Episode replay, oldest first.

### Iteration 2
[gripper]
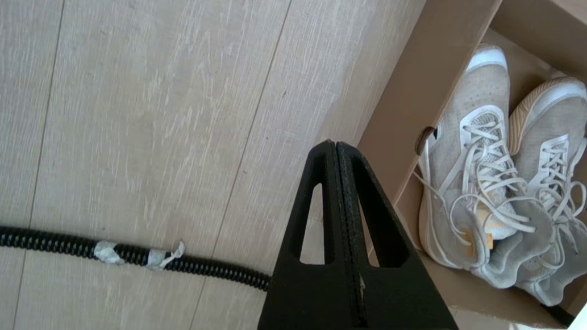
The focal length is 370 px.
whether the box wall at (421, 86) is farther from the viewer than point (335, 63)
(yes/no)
no

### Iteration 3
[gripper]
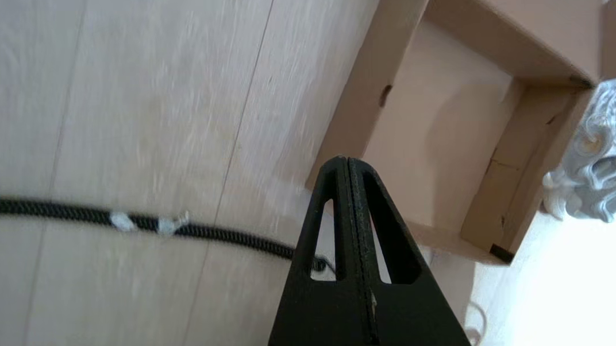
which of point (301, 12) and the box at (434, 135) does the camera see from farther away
box at (434, 135)
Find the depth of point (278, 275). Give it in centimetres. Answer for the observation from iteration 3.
59.9
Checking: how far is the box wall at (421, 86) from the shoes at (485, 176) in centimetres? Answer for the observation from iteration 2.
13.6
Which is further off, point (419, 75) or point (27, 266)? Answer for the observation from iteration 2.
point (27, 266)
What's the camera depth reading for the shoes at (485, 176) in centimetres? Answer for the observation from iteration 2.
41.5
